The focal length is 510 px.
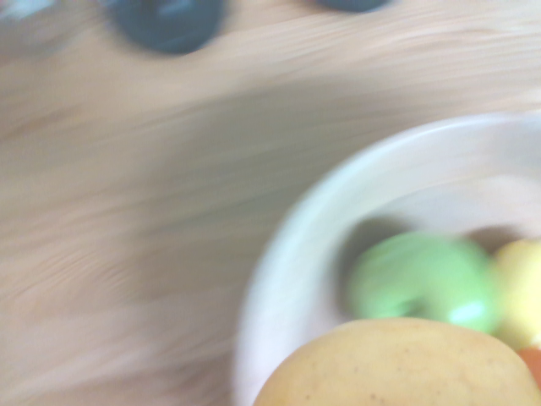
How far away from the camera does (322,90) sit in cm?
41.2

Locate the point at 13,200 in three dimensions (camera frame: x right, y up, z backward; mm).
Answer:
(-199, 3, -402)

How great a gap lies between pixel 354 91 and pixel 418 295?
18.7 centimetres

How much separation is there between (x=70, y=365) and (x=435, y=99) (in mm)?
346

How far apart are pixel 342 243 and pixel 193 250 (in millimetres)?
116

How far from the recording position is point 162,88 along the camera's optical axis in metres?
0.414

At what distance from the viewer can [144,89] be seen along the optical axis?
16.29 inches

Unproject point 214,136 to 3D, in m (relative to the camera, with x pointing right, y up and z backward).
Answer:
(-0.044, 0.054, -0.407)

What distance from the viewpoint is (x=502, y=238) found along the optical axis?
354mm

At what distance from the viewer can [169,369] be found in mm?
380

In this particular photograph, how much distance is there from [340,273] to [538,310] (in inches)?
4.82

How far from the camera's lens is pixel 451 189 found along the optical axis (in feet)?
1.131

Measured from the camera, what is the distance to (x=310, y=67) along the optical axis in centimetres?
41.5

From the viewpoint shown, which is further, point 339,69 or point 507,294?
point 339,69

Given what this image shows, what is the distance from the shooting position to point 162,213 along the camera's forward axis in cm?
39.9

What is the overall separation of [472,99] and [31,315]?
1.241 ft

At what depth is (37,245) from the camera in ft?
1.299

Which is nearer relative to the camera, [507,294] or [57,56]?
[507,294]

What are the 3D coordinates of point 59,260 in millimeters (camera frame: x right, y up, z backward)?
(-161, -43, -394)

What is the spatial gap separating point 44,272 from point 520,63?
1.325 ft
